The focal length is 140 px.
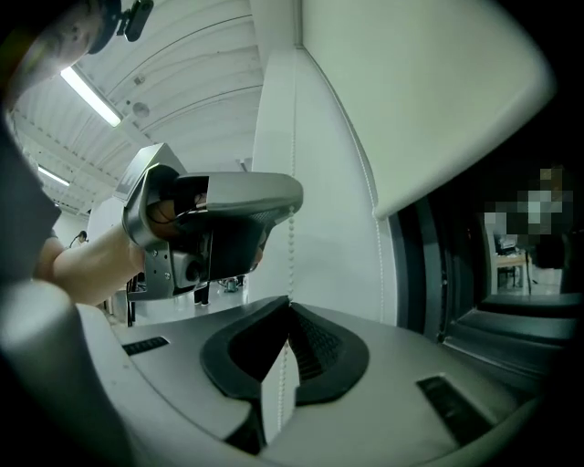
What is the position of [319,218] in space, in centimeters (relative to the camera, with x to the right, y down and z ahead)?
(5.5, -2.8, 23.5)

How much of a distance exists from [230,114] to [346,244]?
5.641ft

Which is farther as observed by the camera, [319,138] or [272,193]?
[319,138]

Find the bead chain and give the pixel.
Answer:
[292,256]

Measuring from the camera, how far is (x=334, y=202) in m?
0.240

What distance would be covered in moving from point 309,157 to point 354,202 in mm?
127

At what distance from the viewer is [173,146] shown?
1.369 metres

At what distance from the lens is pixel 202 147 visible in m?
1.500

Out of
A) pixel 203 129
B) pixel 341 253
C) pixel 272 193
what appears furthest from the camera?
pixel 203 129

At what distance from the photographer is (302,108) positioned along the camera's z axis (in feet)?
0.970

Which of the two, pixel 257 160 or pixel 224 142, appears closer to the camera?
pixel 257 160

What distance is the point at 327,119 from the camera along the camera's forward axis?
0.280 m

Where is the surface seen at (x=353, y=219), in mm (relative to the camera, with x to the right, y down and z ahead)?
(117, -28, 234)

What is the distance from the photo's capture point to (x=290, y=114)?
0.954 feet

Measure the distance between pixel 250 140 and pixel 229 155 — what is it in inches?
13.96

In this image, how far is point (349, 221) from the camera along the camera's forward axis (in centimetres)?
23.4

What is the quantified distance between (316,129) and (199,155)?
2.095 meters

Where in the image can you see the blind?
[411,82]

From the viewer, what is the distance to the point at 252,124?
128.6cm
